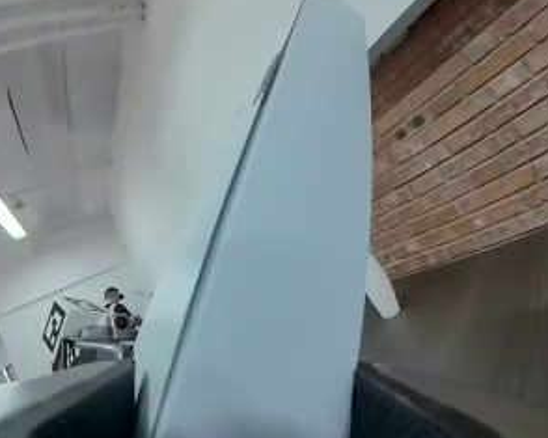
does the surface at x=261, y=245 sit further than 0.06 m away from the lens
Yes
What's the 3D distance the surface at x=328, y=396 to the surface at x=155, y=125 in m?
2.192
Please tell me the depth of the surface at x=330, y=204 as seen from the camera. (Unit: m)
0.100
From where this photo was taken, how far away is the surface at x=328, y=396 in m?
0.078
Estimate how far from the lens the surface at x=155, y=125 is. (Unit: m)
1.931
Depth reading at the surface at x=351, y=321 in m?
0.090
What depth does the camera see the surface at x=6, y=159 at in m?
1.885
